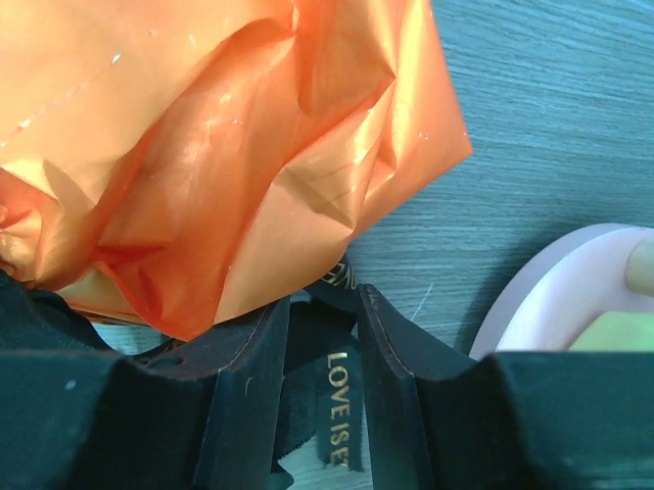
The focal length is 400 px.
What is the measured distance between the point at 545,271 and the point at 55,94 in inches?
7.93

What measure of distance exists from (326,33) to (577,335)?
0.19m

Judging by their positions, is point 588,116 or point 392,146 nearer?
point 392,146

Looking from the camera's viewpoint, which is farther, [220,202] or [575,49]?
[575,49]

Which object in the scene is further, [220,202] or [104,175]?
[220,202]

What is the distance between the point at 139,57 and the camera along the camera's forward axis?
0.09 metres

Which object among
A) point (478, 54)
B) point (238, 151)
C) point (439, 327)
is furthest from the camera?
point (439, 327)

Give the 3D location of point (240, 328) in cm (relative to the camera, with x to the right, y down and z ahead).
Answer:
(-2.1, 2.0, 9.8)

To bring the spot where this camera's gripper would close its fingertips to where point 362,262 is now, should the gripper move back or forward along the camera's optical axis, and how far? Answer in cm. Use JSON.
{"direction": "forward", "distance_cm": 3.8}

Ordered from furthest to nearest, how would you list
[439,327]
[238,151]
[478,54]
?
1. [439,327]
2. [478,54]
3. [238,151]

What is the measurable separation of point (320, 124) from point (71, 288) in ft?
0.28

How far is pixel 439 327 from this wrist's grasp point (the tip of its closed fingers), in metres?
0.09

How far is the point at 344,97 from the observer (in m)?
0.11

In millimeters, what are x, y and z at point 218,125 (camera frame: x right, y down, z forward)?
(-31, -33, 110)

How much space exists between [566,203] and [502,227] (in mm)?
46

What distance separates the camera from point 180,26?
3.67 inches

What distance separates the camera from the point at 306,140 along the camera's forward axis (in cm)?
11.5

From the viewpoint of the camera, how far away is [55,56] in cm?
8.5

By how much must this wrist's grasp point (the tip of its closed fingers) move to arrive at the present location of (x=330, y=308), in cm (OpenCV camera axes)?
(0.4, 1.1, 2.9)

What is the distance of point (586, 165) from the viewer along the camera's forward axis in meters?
0.22

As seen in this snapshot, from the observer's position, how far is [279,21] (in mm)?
109

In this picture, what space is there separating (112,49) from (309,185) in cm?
5.4

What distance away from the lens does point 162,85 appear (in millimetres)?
94

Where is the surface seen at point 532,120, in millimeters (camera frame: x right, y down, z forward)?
(105, -64, 205)

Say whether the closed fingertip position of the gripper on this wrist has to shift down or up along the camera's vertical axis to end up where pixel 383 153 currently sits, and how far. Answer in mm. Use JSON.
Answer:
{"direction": "up", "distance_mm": 43}

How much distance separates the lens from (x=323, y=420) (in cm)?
18.4

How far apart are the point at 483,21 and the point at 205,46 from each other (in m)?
0.14
